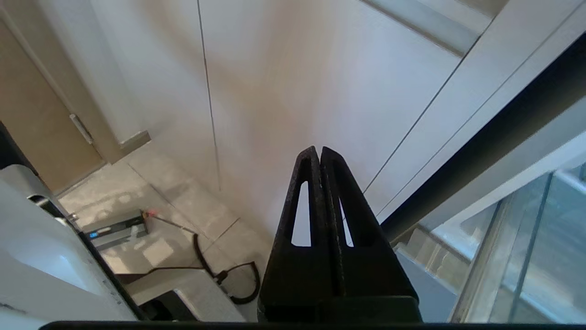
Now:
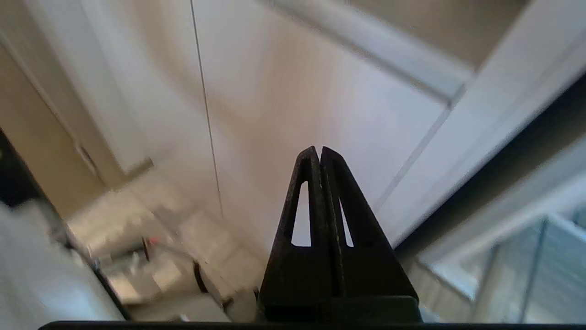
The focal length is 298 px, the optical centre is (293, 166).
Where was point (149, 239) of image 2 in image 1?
[147, 212]
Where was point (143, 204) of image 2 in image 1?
[141, 177]
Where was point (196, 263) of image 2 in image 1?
[195, 235]
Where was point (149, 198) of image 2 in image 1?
[146, 171]
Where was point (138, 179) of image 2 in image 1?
[135, 152]
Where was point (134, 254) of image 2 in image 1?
[133, 226]
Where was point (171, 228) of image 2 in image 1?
[169, 202]
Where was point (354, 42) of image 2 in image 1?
out of view
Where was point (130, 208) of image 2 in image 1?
[127, 181]
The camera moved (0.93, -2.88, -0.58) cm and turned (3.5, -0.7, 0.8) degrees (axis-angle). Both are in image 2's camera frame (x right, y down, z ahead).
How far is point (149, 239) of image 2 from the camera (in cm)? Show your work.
In image 1: (147, 212)
Lens distortion: small
Corrected for the turn = (147, 212) rotated by (-3.5, 0.7, -0.8) degrees = (151, 233)
Parallax in y = 233 - 239 = -6 px, too small to triangulate
Depth ≈ 117.4 cm
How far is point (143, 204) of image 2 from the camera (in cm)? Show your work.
In image 1: (141, 177)
Lens distortion: small
Corrected for the turn = (141, 177) rotated by (-3.5, 0.7, -0.8) degrees = (145, 197)
Parallax in y = 197 - 204 = -7 px, too small to triangulate
Depth ≈ 124.7 cm
